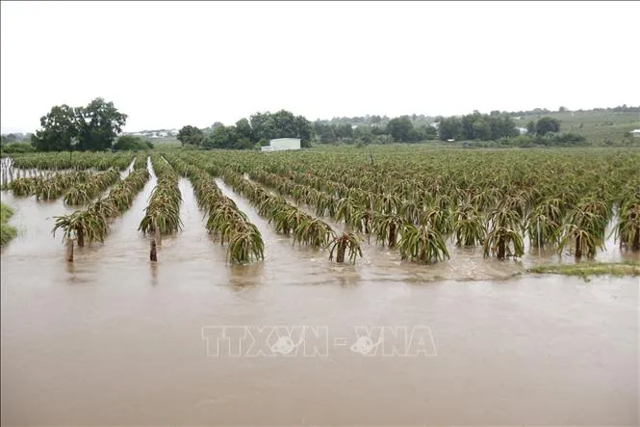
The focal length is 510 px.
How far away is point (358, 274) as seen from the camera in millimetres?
8539

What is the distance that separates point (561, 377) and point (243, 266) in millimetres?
5576

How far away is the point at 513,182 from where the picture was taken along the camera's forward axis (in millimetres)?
18078

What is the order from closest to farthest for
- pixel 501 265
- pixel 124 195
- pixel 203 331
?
pixel 203 331 → pixel 501 265 → pixel 124 195

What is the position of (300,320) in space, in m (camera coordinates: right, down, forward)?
(-0.24, 1.34, 6.47)

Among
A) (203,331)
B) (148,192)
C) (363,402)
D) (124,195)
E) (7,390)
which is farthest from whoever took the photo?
(148,192)

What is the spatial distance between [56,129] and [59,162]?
40.5 feet

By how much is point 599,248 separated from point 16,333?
1017cm

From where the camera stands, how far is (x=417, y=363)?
525 centimetres

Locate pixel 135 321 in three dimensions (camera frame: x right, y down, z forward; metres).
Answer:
(-2.23, 1.30, 6.21)

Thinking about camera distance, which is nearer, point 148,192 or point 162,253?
point 162,253

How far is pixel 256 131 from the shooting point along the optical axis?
74875 mm

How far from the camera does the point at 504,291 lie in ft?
24.9

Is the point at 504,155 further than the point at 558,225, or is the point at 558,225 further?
the point at 504,155

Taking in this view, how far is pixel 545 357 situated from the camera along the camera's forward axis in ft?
17.8

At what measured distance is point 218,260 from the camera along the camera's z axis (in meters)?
9.52

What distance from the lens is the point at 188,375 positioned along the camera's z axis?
494cm

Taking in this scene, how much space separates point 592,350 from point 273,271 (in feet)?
16.2

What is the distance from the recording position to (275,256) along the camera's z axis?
9836 millimetres

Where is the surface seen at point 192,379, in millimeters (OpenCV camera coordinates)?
(-1202, 1567, 4867)

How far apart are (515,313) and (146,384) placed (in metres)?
4.58

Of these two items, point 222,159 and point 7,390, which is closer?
point 7,390

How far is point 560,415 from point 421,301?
9.67ft
